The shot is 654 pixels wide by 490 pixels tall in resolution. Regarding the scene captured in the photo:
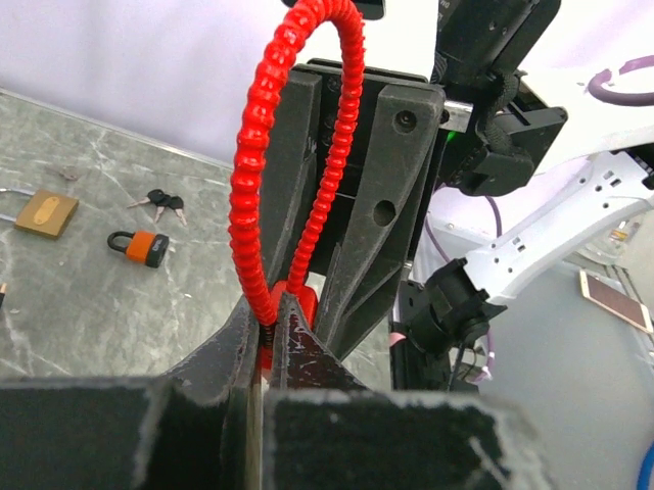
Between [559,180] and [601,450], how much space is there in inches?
16.25

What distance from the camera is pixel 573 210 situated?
18.30 inches

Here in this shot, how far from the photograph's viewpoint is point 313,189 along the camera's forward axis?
7.13 inches

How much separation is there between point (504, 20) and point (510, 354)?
1.940ft

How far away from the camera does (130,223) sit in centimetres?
57.9

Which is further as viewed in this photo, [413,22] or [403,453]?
[413,22]

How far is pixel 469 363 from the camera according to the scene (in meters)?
0.619

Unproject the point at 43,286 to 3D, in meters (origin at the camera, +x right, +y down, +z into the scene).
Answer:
(-0.324, 0.047, 0.477)

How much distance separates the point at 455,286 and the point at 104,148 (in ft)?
1.776

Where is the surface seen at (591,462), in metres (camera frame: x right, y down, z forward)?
(0.356, 0.296, 0.618)

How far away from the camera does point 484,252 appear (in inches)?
20.80

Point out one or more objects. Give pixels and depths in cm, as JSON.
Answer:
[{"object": "brass padlock", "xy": [40, 213], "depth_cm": 51.6}, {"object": "orange padlock", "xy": [140, 247], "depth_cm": 53.7}]

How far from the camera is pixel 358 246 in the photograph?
0.536 feet

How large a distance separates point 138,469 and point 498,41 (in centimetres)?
23.9

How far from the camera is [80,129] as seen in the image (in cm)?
65.6

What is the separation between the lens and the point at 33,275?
48.0 cm

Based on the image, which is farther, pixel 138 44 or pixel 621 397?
pixel 621 397

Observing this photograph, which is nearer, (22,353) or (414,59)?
(414,59)
